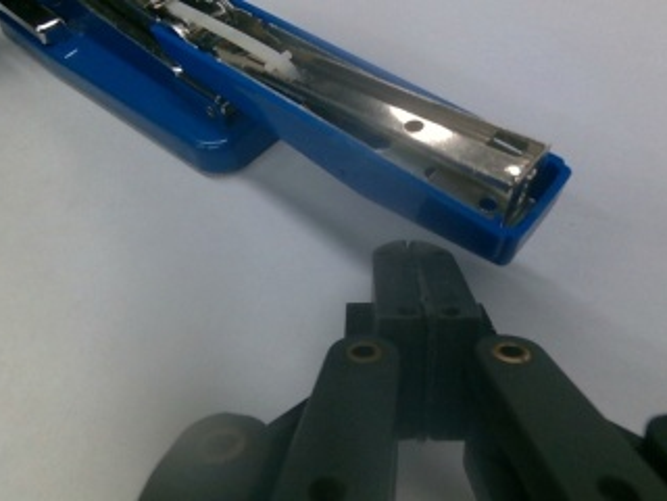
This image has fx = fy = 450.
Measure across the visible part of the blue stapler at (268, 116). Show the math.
Actual size ≈ 4.3 cm
Opposite edges: (245, 165), (308, 33)
Size in pixels = √((308 − 245)² + (165 − 33)²) = 146 px
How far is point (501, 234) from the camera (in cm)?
8.6
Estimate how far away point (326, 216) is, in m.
0.128
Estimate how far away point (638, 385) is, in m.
0.103
